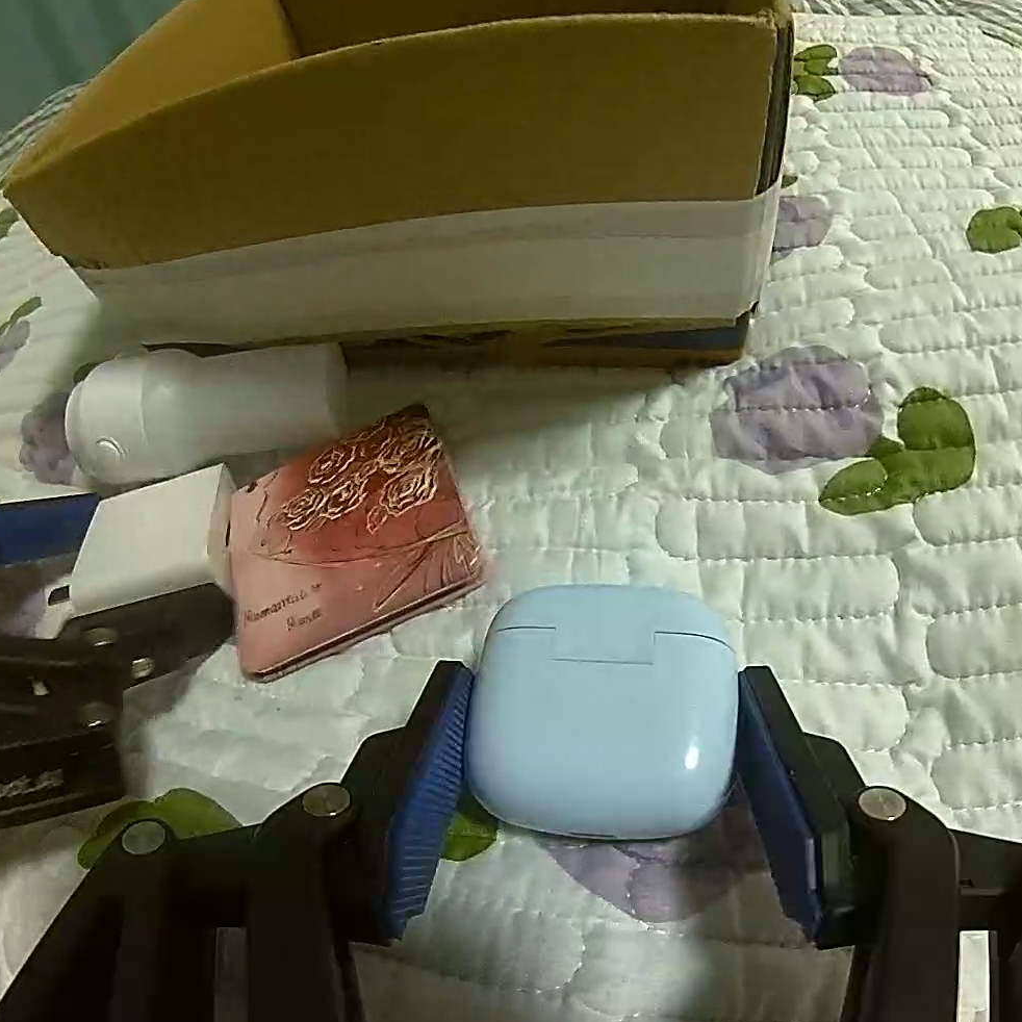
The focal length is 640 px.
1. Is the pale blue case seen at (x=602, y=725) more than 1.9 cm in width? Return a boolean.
true
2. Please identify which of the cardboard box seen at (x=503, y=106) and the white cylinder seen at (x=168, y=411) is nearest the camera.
the cardboard box
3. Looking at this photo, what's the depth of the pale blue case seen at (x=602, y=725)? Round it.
~4 in
